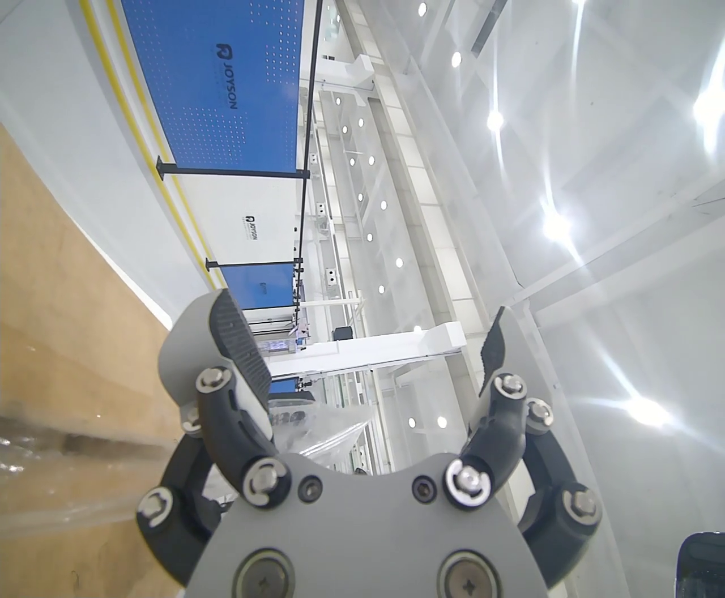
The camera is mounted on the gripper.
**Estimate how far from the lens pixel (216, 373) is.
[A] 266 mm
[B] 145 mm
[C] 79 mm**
C

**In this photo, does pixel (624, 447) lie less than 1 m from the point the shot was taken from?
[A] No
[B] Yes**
A

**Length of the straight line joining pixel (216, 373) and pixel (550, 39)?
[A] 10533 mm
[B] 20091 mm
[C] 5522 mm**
C

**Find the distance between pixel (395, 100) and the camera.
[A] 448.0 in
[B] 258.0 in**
B

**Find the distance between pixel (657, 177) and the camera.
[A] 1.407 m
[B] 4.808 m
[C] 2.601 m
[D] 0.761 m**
C

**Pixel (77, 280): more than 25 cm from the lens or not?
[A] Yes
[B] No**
B

